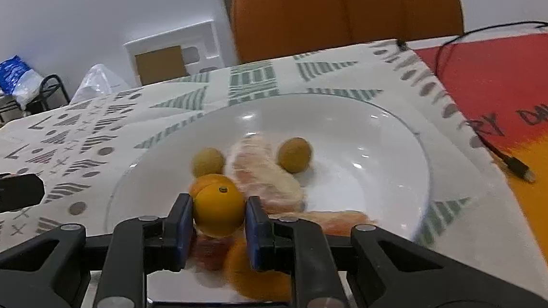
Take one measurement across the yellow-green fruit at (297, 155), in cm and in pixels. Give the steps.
Real size ≈ 2.4 cm
Opposite edges: (277, 155), (311, 155)
Size in pixels = 311 - 277 = 34 px
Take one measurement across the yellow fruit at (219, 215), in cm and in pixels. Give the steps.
Real size ≈ 2.1 cm
Opposite edges: (217, 183), (221, 237)
Size in pixels = √((221 - 217)² + (237 - 183)²) = 54 px
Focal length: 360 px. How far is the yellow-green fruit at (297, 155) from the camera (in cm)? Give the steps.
Depth = focal length × real size / size in pixels = 360 × 2.4 / 34 = 25.4 cm
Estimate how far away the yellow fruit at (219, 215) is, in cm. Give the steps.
Depth = focal length × real size / size in pixels = 360 × 2.1 / 54 = 14.0 cm
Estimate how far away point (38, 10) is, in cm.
168.2
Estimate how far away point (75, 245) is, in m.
0.078
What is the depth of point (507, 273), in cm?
12.9
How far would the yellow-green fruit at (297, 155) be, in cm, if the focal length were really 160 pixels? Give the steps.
Depth = focal length × real size / size in pixels = 160 × 2.4 / 34 = 11.3 cm
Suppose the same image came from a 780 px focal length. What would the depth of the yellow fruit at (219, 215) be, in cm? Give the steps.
Depth = focal length × real size / size in pixels = 780 × 2.1 / 54 = 30.3 cm
